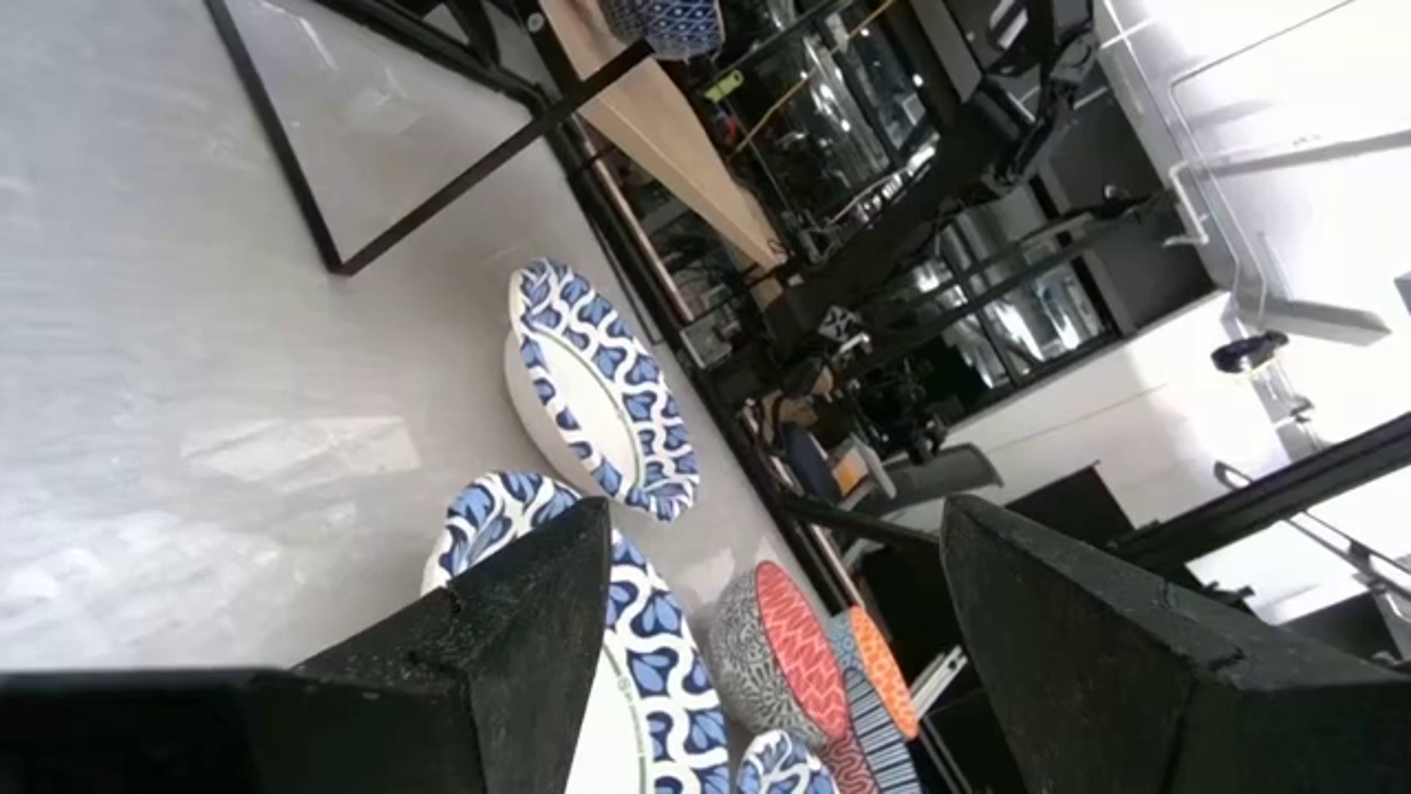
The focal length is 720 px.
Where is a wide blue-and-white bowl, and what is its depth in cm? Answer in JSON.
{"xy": [589, 395], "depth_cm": 50.4}
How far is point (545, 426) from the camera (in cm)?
37.8
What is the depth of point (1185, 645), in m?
0.062
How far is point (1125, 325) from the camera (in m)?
4.312
